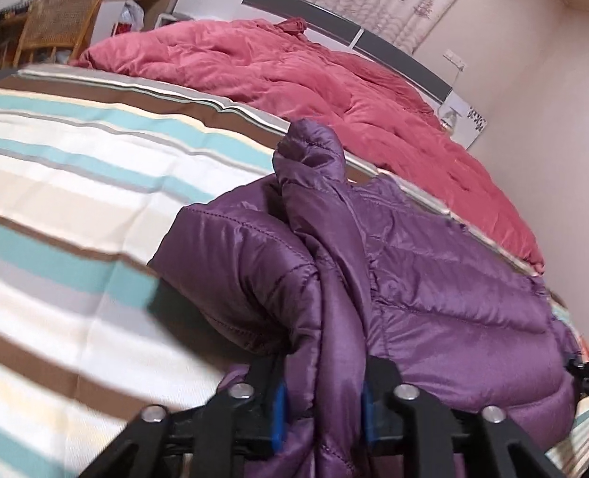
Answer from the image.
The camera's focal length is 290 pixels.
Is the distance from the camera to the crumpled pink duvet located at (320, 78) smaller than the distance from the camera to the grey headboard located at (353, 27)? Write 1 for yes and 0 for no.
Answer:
1
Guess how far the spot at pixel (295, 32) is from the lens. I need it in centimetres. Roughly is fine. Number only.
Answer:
154
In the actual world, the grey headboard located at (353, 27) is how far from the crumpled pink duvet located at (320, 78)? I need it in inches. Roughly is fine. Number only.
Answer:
63
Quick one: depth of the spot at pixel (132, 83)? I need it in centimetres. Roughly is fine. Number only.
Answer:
33
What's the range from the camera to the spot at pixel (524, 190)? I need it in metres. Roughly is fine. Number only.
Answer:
1.56
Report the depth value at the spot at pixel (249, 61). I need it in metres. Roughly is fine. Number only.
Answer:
0.68
